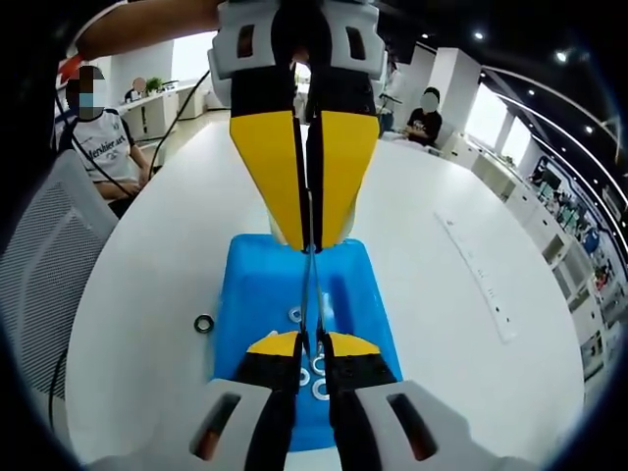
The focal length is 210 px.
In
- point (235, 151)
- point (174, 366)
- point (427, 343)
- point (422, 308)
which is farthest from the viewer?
point (235, 151)

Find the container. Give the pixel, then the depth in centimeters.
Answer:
[251, 294], 19.1 centimeters

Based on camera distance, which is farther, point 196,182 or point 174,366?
point 196,182

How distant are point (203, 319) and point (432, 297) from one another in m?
0.260

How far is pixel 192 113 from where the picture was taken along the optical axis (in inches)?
111.68

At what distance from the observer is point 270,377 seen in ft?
0.208

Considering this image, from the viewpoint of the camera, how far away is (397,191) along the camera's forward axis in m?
0.404

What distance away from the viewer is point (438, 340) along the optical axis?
7.28 inches

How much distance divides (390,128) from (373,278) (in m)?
2.606

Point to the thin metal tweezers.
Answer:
(307, 284)

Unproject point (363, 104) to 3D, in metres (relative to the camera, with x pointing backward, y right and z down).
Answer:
(-0.061, 0.017, -0.048)

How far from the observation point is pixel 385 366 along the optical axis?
0.069 meters

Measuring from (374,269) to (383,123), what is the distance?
2.408m

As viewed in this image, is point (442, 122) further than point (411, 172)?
Yes

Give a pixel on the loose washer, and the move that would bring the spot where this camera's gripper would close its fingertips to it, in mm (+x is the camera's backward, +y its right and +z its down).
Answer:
(203, 323), offset (-34, -108, 15)

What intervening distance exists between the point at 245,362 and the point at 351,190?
0.078 m

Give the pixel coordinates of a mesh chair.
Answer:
(44, 265)

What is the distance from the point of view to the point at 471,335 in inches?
7.55

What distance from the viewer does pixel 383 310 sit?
147mm

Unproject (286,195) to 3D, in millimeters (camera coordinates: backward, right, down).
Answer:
(-64, -10, -14)

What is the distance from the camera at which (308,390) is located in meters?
0.136
